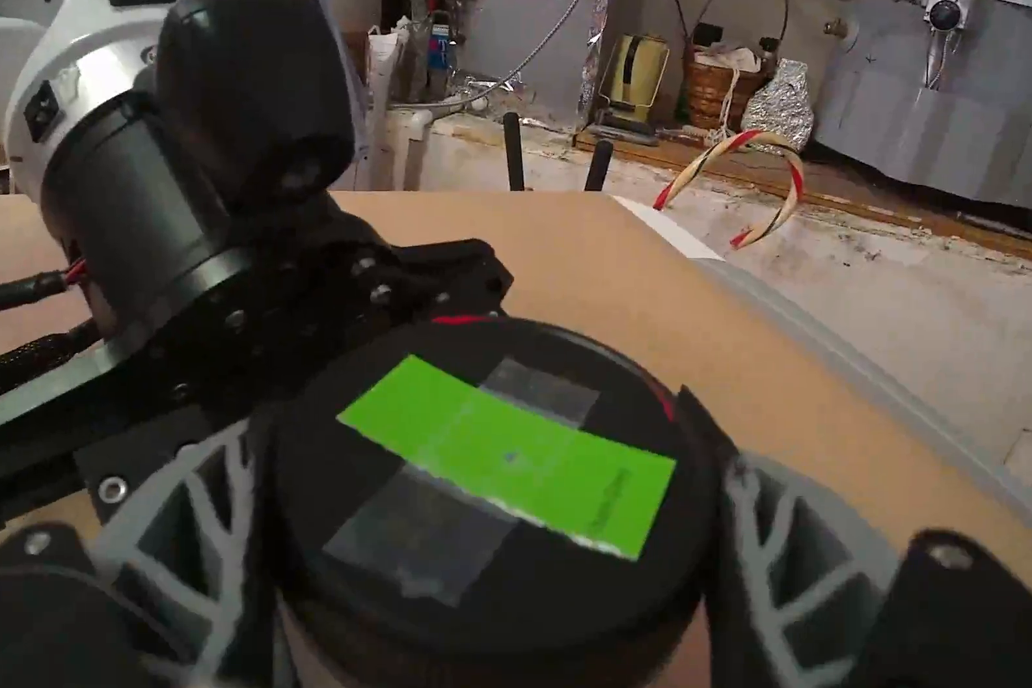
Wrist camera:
- Looking at this picture, how long is the bright green strip?
- 2.0 inches
- How much distance separates the camera from the bright green strip?
- 3.7 inches
